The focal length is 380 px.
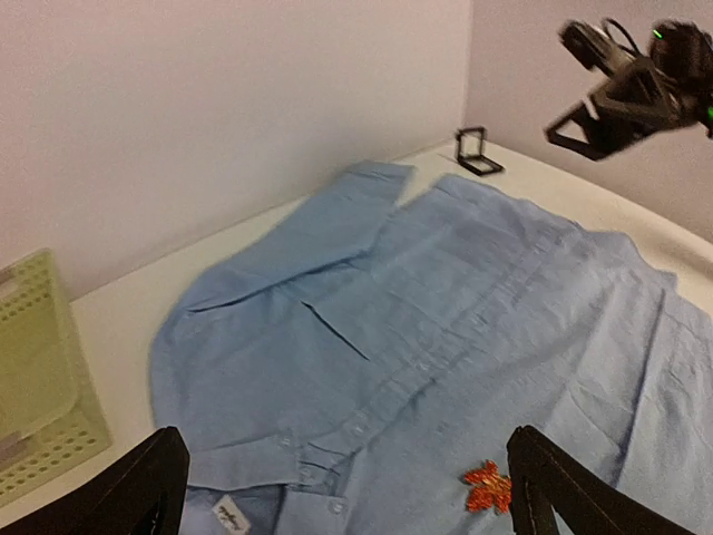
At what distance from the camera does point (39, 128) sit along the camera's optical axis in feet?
1.09

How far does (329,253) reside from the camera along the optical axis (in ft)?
1.61

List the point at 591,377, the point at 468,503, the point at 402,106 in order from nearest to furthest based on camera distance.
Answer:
the point at 468,503
the point at 591,377
the point at 402,106

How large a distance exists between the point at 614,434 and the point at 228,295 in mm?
433

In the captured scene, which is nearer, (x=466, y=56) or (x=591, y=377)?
(x=591, y=377)

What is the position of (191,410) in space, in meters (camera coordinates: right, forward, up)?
(-0.140, 0.306, -0.136)

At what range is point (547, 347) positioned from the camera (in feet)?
1.17

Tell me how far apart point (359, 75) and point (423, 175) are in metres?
0.23

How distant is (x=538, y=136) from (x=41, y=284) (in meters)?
1.01

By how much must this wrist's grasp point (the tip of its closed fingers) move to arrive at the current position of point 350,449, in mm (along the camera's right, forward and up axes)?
(4, 186, -99)

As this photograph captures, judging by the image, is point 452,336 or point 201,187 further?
point 201,187

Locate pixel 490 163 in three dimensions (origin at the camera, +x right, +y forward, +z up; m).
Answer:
(0.303, 0.737, 0.204)

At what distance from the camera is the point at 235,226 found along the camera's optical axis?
572 millimetres

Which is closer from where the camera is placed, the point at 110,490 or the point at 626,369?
the point at 110,490

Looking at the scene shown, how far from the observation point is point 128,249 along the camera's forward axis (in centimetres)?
49.0

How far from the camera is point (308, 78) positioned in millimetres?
568

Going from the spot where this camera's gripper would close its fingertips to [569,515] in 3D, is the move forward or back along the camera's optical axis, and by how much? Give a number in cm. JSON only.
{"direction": "back", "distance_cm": 3.4}

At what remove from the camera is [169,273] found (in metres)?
0.48

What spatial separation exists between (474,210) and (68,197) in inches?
23.30

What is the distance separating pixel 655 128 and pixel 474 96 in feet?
2.23

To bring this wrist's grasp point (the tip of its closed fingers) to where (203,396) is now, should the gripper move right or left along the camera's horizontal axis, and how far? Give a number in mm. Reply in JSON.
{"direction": "left", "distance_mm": 132}

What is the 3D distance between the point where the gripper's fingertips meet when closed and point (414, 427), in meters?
0.23

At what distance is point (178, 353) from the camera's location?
0.35m

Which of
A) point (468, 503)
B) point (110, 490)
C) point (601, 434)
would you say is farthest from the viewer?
point (601, 434)

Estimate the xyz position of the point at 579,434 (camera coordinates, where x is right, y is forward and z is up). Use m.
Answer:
(0.205, 0.265, -0.151)

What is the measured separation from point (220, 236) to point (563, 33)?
527mm

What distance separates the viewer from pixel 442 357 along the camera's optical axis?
1.165 feet
